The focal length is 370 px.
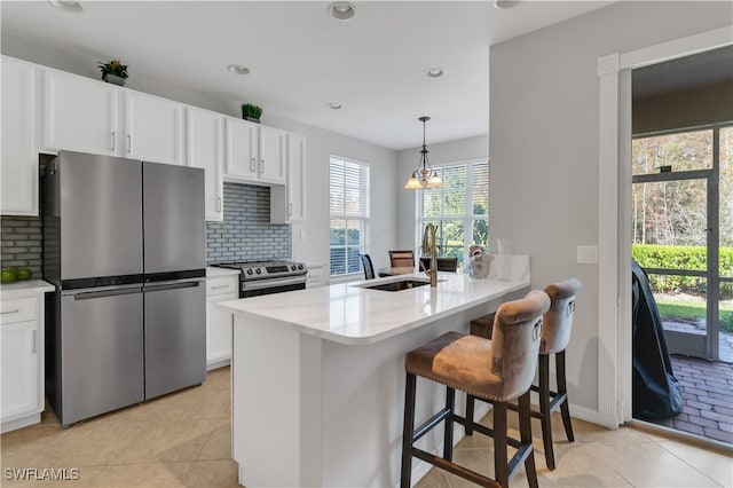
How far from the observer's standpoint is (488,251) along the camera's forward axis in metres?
2.99

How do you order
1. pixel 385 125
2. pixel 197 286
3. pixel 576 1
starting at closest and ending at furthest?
1. pixel 576 1
2. pixel 197 286
3. pixel 385 125

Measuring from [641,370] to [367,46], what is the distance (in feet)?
10.5

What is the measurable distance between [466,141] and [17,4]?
5137mm

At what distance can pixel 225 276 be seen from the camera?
345 cm

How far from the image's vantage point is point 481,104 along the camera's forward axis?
424 cm

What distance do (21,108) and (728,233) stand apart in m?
5.16

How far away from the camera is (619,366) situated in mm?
2412

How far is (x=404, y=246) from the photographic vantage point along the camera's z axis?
6.54 metres

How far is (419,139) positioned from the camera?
5797mm

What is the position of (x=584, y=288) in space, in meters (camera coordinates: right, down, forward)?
(1.49, 0.30, 2.50)

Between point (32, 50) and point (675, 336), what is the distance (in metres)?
5.70

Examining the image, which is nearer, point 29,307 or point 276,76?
point 29,307

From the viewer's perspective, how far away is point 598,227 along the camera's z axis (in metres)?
2.44

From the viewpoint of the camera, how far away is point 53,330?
8.52 ft

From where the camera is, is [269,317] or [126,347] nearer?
[269,317]

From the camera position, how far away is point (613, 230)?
238 centimetres

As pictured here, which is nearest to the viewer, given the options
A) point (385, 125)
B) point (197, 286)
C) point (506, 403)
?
point (506, 403)

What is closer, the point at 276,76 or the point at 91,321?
the point at 91,321

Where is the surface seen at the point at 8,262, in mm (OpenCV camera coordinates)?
(-2678, 141, 2742)

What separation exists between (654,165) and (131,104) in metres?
4.25

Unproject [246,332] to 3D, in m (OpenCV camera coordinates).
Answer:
(-0.57, 0.42, 1.75)

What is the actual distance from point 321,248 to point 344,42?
291cm
